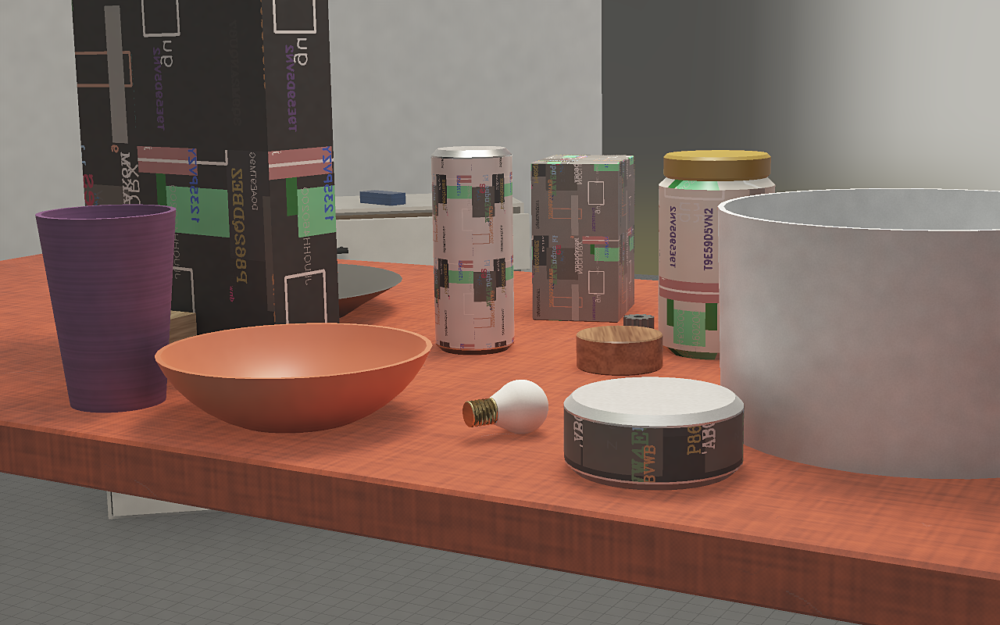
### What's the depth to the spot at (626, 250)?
1081 mm

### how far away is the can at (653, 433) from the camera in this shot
645 mm

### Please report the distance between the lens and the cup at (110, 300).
795 mm

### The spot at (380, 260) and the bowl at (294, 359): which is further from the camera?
The spot at (380, 260)

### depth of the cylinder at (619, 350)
880 mm

